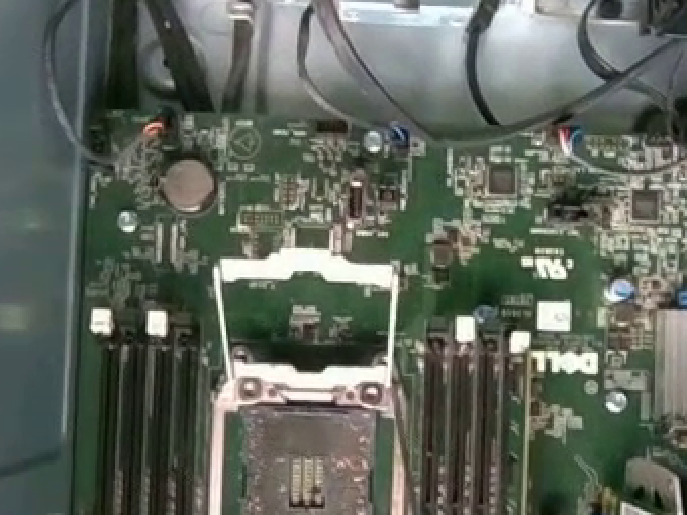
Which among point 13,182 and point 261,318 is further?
point 261,318

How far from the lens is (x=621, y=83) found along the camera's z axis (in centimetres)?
30.8

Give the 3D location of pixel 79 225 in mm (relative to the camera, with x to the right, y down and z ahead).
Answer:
(-101, -12, 318)

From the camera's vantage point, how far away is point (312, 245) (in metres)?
0.319

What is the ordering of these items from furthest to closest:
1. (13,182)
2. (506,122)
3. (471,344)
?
(506,122), (471,344), (13,182)

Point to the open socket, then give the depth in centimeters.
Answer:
(302,483), 30.4 centimeters

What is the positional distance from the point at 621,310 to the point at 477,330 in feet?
0.200

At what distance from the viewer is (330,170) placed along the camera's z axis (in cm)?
32.3

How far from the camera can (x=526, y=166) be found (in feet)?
1.058

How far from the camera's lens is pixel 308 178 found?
323 mm

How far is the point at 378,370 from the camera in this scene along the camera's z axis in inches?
11.71

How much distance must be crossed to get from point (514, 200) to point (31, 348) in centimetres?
18.7

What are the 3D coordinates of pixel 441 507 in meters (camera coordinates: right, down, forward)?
(0.038, 0.097, 0.303)

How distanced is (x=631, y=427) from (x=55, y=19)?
261mm

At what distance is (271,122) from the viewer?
1.070 feet

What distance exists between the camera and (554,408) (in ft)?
1.015

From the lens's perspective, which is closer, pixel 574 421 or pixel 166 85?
pixel 574 421

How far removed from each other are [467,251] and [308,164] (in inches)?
2.82
